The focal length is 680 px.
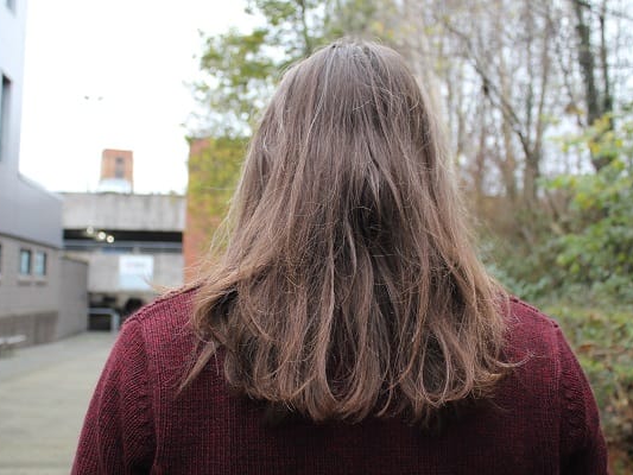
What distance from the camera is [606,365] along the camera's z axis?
4164mm

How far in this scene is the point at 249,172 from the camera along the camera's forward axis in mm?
1346

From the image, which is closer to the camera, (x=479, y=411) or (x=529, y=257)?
(x=479, y=411)

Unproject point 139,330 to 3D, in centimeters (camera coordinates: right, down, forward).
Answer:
(-32, 17, 122)

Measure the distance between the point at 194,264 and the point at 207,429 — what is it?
1.67 feet

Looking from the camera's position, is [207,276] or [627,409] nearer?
[207,276]

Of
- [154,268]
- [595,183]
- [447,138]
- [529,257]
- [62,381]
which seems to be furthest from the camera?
[154,268]

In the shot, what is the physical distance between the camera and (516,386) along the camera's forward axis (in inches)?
48.7

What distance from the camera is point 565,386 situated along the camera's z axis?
128 cm

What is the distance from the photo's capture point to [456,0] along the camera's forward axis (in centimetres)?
1092

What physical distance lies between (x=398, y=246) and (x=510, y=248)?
9962 mm

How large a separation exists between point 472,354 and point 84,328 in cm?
3170

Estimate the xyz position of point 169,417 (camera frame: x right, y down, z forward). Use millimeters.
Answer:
(-254, 310, 1161)

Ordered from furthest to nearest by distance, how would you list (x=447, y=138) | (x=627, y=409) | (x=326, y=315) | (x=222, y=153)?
(x=222, y=153), (x=627, y=409), (x=447, y=138), (x=326, y=315)

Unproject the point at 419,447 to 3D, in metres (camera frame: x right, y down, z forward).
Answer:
(0.18, 0.36, 1.18)

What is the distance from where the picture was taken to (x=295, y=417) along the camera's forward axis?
3.77 ft

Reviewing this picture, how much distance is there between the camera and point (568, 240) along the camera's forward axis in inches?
282

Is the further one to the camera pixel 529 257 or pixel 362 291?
pixel 529 257

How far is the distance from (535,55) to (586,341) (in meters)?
7.55

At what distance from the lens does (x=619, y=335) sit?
14.8 ft

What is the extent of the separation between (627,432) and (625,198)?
340 centimetres

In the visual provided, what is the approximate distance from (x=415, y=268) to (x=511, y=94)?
1184 cm

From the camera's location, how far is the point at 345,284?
120cm
